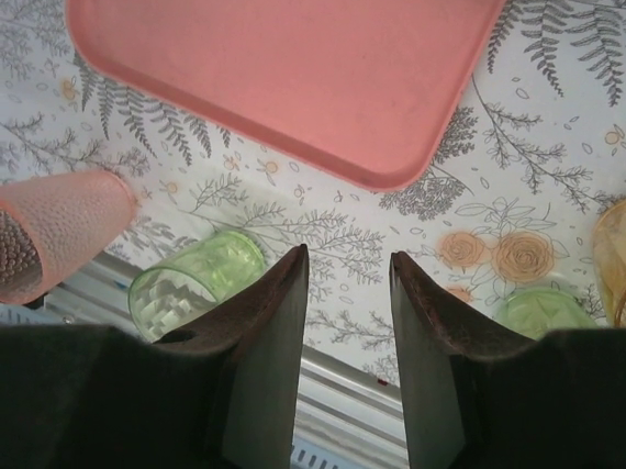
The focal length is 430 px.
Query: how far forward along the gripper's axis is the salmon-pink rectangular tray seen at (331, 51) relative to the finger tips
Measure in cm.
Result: 16.7 cm.
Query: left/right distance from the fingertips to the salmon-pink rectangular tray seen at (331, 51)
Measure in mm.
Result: Left by 13 mm.
